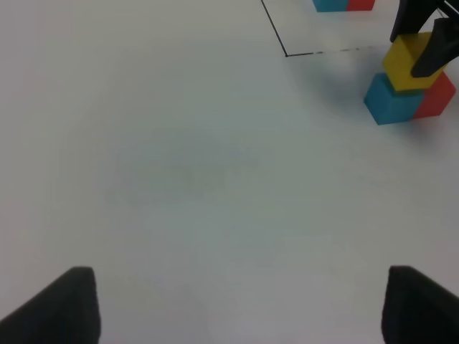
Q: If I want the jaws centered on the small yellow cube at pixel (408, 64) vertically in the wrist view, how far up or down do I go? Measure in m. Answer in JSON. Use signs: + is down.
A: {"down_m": -0.011}
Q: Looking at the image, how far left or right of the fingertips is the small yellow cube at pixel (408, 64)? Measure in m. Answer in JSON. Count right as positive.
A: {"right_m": 0.160}
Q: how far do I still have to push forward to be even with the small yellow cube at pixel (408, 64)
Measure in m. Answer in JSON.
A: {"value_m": 0.311}
